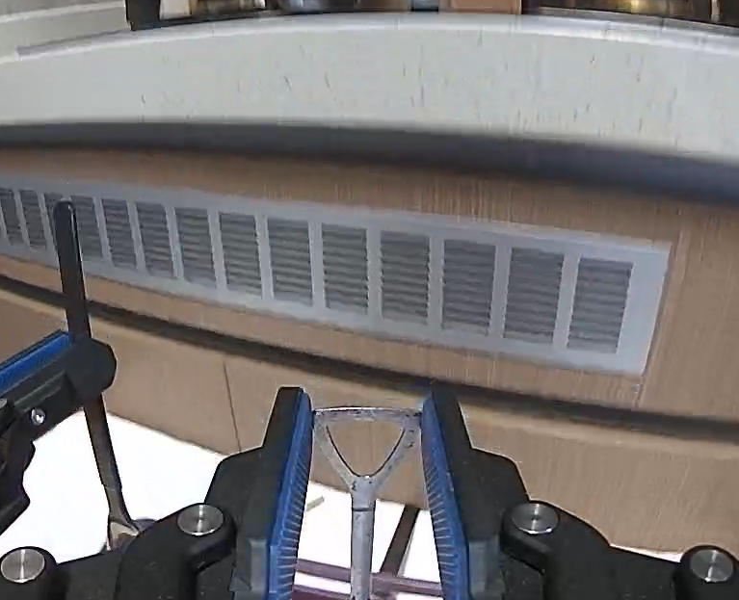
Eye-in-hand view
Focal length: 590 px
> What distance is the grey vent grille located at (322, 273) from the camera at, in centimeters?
36.6 centimeters
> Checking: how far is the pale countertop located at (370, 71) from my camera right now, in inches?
10.8 inches
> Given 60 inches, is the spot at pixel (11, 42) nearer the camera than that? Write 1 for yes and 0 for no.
1
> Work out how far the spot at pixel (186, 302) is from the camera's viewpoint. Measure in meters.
0.423 meters
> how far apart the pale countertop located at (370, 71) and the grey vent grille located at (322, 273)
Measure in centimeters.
13.6 centimeters
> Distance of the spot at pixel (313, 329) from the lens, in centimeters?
38.8 centimeters
